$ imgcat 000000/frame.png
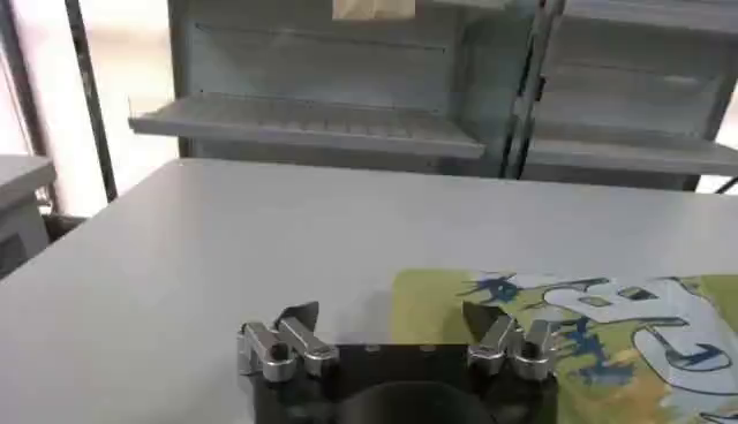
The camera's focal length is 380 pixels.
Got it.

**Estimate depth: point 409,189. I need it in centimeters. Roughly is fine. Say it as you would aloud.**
forty-eight centimetres

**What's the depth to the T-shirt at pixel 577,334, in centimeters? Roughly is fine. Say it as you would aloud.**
twenty centimetres

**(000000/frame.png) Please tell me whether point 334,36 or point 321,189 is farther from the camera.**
point 334,36

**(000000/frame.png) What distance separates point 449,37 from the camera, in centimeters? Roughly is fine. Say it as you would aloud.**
one hundred twenty-four centimetres

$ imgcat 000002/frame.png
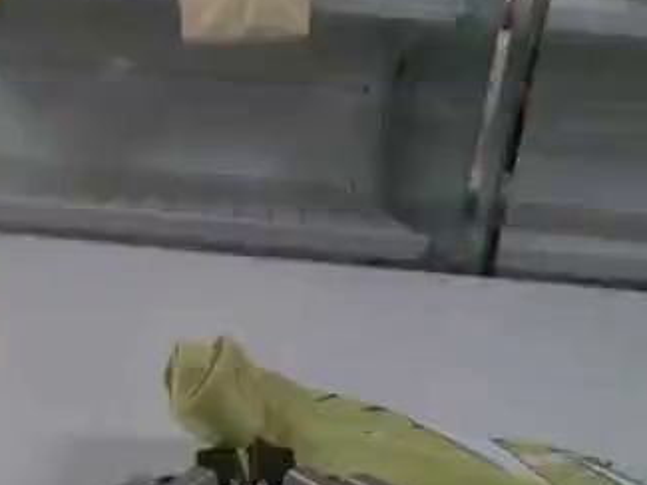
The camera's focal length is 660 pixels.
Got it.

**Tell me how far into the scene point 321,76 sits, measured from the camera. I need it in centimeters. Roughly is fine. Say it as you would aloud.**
one hundred thirty-nine centimetres

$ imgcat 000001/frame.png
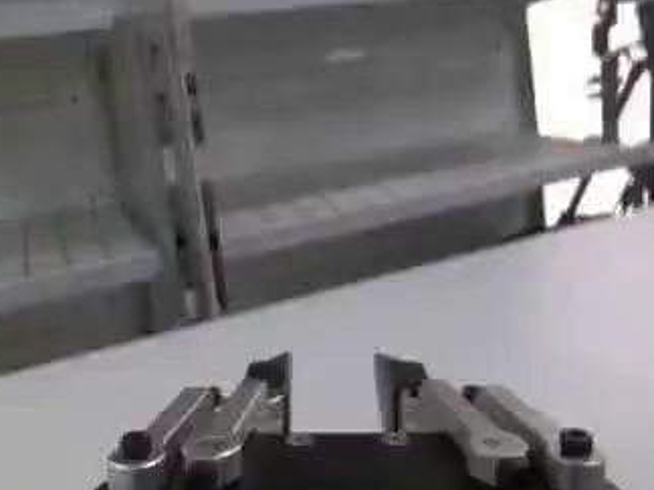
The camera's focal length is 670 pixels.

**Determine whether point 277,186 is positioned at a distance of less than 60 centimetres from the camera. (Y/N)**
N

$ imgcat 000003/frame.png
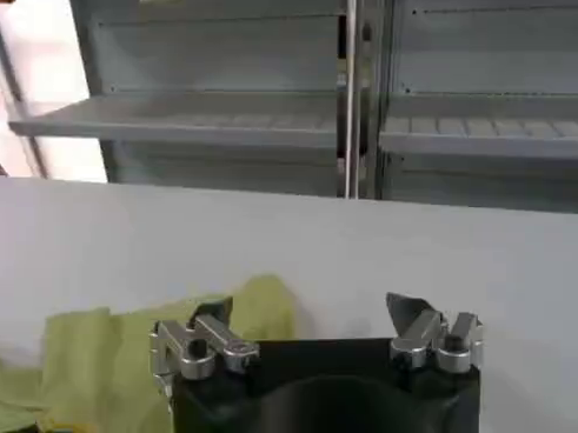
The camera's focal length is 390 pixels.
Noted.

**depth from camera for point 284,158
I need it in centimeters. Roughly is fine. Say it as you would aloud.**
one hundred twenty-six centimetres

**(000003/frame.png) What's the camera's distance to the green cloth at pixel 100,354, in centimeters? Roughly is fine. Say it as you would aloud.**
twenty-two centimetres

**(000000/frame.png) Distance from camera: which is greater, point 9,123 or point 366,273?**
point 9,123

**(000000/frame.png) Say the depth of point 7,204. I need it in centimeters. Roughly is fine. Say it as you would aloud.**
thirty-nine centimetres

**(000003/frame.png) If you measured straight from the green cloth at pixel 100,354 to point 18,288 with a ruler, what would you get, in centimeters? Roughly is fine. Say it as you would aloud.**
eleven centimetres

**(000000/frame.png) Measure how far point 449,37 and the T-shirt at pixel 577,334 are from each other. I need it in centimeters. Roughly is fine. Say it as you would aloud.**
one hundred twenty-four centimetres

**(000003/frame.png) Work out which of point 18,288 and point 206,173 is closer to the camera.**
point 18,288

